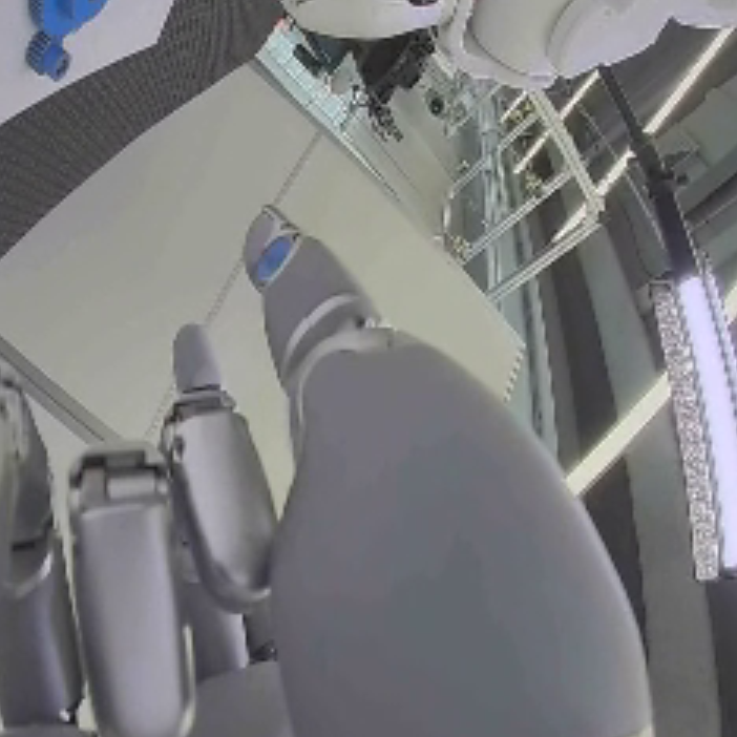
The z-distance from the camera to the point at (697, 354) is 55.7cm.
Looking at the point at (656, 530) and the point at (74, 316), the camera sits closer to the point at (74, 316).
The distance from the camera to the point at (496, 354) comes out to 153.1cm.
